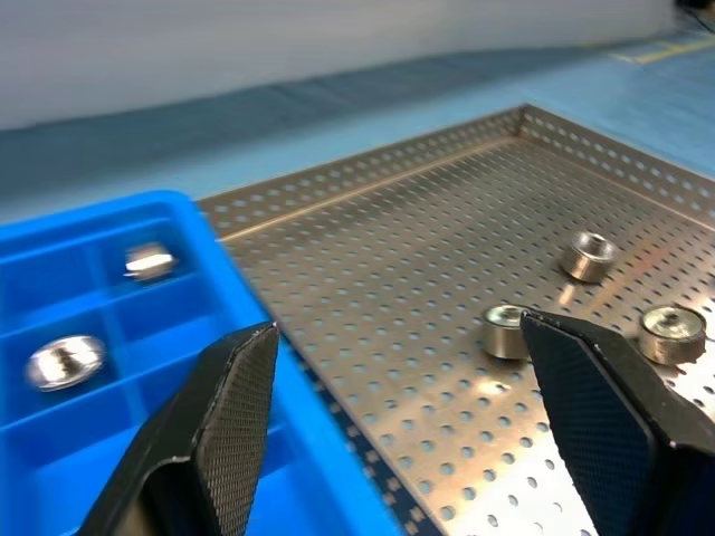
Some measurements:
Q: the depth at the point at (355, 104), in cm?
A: 58.6 cm.
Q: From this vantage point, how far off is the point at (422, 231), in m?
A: 0.379 m.
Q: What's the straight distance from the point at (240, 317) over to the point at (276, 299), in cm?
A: 9.6 cm.
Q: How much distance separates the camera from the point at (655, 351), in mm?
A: 274 mm.
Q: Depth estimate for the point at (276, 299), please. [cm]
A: 30.7 cm.
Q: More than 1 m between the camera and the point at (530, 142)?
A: No.
